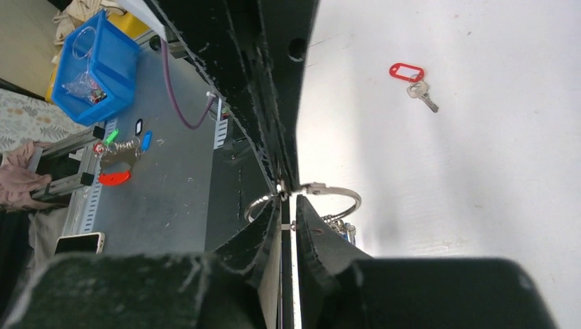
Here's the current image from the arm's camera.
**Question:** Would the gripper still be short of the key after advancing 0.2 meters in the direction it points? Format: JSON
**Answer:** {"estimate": true}

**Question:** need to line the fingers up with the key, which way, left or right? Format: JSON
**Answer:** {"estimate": "right"}

